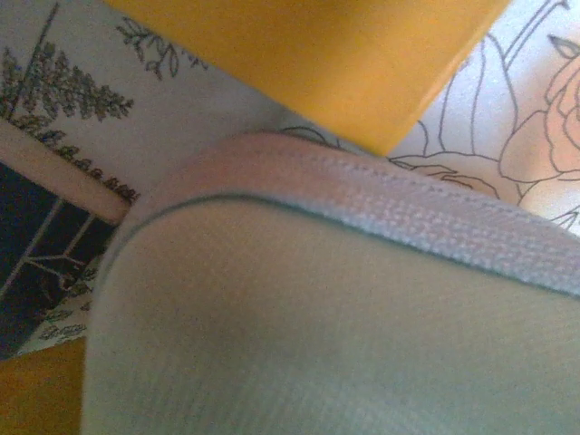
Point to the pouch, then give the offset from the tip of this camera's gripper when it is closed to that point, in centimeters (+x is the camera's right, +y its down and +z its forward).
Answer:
(317,344), offset (0.1, -2.0, -5.3)

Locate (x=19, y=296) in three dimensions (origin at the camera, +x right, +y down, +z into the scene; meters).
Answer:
(-0.057, 0.016, 0.073)

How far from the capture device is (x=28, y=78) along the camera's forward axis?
57 mm

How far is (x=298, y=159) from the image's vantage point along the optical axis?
54mm

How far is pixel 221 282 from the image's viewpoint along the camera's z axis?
1.73 inches

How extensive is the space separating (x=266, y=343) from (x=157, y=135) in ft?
0.136

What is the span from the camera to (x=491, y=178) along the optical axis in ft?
0.215

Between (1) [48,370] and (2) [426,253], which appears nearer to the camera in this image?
(2) [426,253]

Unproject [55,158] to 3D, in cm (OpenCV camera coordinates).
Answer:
(-4.2, -1.1, 6.1)

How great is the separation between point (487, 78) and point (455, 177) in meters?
0.018

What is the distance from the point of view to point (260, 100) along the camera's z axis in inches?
2.30

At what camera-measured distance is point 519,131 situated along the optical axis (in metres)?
0.061

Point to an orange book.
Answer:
(317, 54)

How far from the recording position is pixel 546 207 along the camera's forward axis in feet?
0.226

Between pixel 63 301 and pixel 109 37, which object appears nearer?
pixel 109 37

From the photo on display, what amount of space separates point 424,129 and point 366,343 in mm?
38

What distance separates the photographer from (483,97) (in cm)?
5.8

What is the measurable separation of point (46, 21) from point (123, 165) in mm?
24
